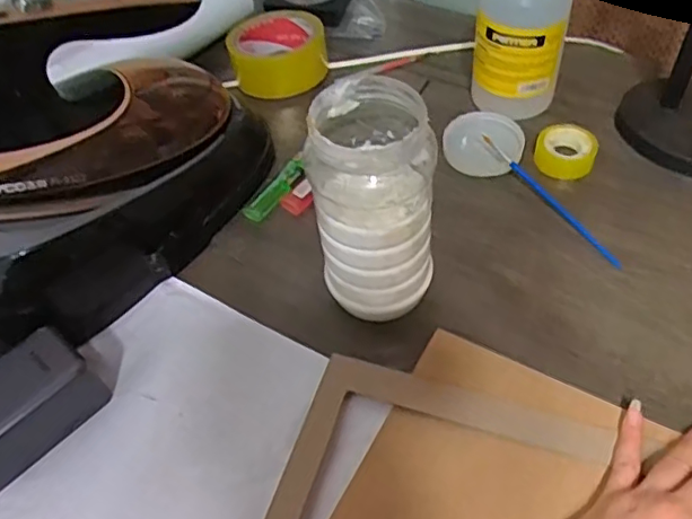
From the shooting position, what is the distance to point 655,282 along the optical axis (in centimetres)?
47.2

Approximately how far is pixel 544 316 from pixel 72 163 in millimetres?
354

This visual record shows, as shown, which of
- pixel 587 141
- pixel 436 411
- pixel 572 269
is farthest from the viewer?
pixel 587 141

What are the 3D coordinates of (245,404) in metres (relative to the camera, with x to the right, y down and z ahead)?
(-0.068, 0.098, 0.433)

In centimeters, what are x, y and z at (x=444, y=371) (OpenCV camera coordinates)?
(6.8, 7.8, 44.0)

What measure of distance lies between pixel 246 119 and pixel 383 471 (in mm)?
309

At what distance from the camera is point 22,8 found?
390 mm

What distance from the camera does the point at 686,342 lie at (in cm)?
44.1

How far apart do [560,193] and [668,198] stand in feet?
0.282

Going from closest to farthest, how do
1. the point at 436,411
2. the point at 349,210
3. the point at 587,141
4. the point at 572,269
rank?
the point at 349,210 → the point at 436,411 → the point at 572,269 → the point at 587,141

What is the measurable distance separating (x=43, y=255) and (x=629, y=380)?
40.6cm

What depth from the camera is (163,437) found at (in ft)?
1.388

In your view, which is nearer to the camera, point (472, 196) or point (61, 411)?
point (61, 411)

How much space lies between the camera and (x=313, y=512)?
387 mm

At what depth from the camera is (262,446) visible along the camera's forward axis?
413 mm

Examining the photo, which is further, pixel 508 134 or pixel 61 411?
pixel 508 134

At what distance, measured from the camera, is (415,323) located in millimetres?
472

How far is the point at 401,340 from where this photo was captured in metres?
0.471

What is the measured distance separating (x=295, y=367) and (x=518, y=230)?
0.216m

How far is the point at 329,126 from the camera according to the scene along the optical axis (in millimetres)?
410

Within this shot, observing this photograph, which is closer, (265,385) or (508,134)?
(265,385)

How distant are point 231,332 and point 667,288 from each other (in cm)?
32.2

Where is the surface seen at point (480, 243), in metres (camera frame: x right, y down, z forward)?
(0.109, -0.013, 0.514)
